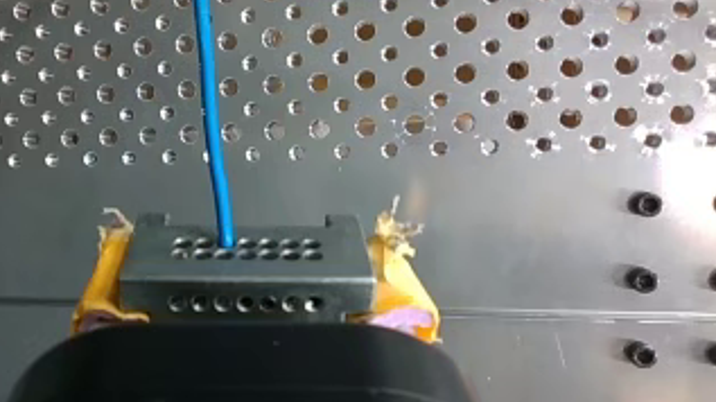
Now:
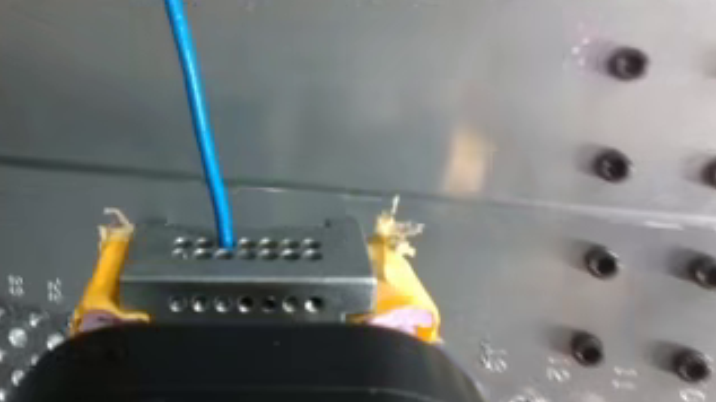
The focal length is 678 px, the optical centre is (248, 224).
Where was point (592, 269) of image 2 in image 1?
[635, 361]
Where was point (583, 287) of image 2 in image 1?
[628, 376]
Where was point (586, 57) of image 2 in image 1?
[613, 199]
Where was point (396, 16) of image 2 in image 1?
[462, 172]
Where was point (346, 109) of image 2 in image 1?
[426, 244]
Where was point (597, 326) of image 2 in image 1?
out of view
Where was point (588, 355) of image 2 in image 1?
out of view
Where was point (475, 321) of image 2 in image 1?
out of view
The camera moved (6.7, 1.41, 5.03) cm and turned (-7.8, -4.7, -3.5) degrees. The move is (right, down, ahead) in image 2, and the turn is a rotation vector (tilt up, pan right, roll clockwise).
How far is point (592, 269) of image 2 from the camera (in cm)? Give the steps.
Match in image 1: (635, 361)
Lens distortion: small
With the camera's turn undone = (635, 361) rotated by (7.8, 4.7, 3.5) degrees = (697, 297)
Disparity in x = 697 - 592 = 105 px
Pixels from centre = 697 - 248 = 449 px
Depth = (focal length * move right - pixels from centre * move ahead) / disparity = (678 * 6.7 - 449 * 5.03) / 105 = (4542.6 - 2258.47) / 105 = 2284.13 / 105 = 21.8 cm
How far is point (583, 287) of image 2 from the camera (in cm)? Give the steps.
Match in image 1: (628, 376)
Lens distortion: small
With the camera's turn undone = (628, 376) rotated by (7.8, 4.7, 3.5) degrees = (687, 312)
Disparity in x = 687 - 583 = 104 px
Pixels from centre = 687 - 248 = 439 px
Depth = (focal length * move right - pixels from centre * move ahead) / disparity = (678 * 6.7 - 439 * 5.03) / 104 = (4542.6 - 2208.17) / 104 = 2334.43 / 104 = 22.4 cm
